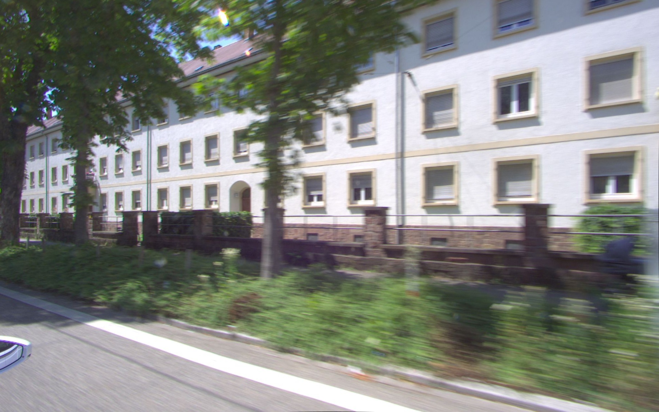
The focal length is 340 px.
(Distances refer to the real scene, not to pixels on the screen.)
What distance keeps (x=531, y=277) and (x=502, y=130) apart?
24.7 feet

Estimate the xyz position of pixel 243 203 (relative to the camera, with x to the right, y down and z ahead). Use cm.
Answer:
(-542, -51, 2102)

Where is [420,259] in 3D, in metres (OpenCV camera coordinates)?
(2.12, 1.06, 7.91)

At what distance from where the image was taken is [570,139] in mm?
11355

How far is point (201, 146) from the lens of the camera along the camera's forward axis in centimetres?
2216

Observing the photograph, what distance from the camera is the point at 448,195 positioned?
44.9 feet

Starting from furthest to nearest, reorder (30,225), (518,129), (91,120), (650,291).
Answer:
(30,225)
(518,129)
(91,120)
(650,291)

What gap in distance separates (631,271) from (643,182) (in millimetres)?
7888

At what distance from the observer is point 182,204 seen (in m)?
23.5

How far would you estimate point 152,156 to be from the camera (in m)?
25.4

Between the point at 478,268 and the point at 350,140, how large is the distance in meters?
10.0

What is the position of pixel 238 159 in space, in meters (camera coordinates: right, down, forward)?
(-5.48, -3.08, 20.23)

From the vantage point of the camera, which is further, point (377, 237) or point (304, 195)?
point (304, 195)

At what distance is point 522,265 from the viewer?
6.85m

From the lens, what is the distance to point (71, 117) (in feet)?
27.2

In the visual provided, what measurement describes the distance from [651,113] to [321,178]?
12369mm

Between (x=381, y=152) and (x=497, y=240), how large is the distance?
592cm

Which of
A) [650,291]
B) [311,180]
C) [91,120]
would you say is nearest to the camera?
[650,291]

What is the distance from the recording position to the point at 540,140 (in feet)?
38.8

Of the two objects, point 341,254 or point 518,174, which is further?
point 518,174

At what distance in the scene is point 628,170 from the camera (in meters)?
10.7

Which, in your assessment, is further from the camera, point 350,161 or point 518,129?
point 350,161

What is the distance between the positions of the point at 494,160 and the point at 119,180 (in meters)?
28.3
